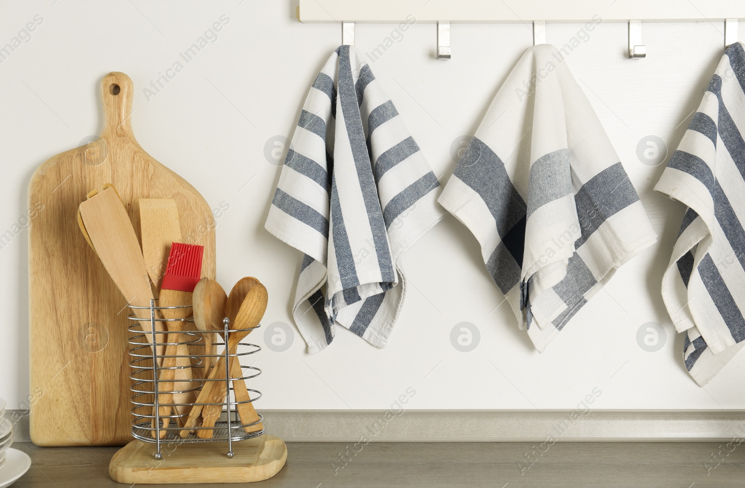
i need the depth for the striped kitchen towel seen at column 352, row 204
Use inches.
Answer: 28.1 in
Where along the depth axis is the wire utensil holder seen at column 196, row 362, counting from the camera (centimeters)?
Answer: 73.6 cm
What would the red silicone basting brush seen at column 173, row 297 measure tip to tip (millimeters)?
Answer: 193 mm
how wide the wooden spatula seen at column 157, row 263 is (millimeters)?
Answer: 42 mm
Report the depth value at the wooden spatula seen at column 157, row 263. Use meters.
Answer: 0.707 m
